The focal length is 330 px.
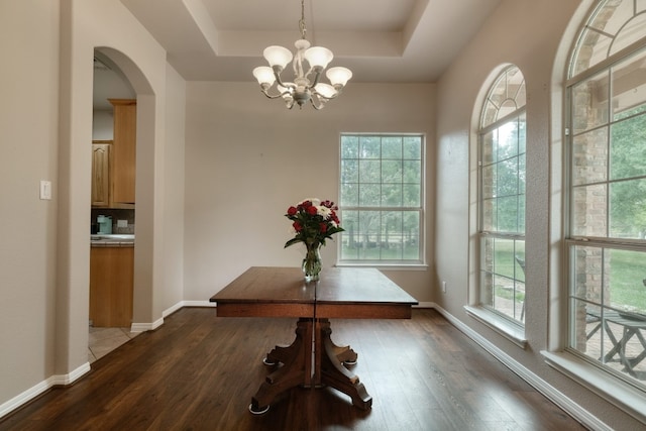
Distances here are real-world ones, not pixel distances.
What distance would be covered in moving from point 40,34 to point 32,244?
132cm

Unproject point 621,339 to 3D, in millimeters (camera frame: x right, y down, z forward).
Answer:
(1583, 659, 1737)

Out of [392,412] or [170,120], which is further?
[170,120]

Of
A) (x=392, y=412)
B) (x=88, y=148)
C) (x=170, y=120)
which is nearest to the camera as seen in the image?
(x=392, y=412)

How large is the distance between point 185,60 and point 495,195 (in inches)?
142

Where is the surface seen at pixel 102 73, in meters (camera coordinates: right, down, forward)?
(-2.62, -1.69, 3.88)

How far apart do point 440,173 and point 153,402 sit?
3.66 m

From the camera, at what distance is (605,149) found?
1.86 metres

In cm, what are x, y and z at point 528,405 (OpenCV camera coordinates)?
(127, 117, 202)

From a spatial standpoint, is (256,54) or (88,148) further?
(256,54)

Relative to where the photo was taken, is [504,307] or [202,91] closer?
[504,307]

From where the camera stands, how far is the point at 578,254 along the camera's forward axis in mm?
2025

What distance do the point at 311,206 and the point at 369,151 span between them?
7.79ft

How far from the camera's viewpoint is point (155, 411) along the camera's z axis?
6.32 feet

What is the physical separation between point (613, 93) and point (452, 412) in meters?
2.03

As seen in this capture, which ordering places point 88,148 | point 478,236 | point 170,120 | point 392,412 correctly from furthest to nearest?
point 170,120 > point 478,236 > point 88,148 > point 392,412

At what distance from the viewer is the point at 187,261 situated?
4234 mm

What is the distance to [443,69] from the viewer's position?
3.92m

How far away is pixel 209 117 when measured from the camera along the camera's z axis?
4.25 m

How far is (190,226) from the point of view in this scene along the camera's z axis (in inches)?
167

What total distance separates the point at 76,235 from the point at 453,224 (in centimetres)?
347

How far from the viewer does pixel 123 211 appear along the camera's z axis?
4.55 meters

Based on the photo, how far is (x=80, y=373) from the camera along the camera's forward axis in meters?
2.31
